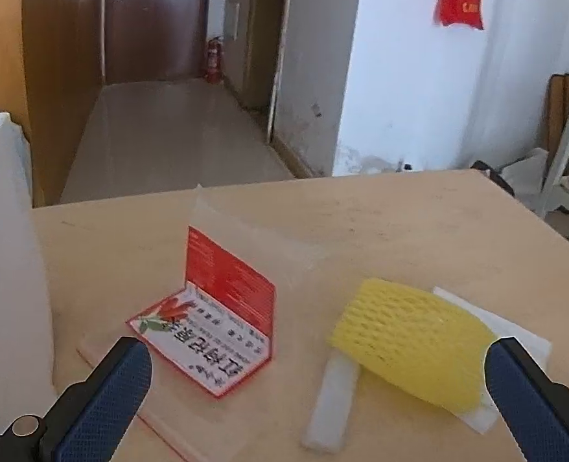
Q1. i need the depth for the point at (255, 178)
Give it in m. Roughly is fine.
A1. 2.13 m

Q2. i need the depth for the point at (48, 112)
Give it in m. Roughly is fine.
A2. 1.58 m

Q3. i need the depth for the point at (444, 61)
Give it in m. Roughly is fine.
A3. 1.60 m

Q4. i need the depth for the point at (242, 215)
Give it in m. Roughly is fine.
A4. 0.42 m

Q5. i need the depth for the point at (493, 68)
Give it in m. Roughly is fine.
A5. 1.70 m

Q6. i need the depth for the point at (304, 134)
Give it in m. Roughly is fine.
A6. 2.02 m

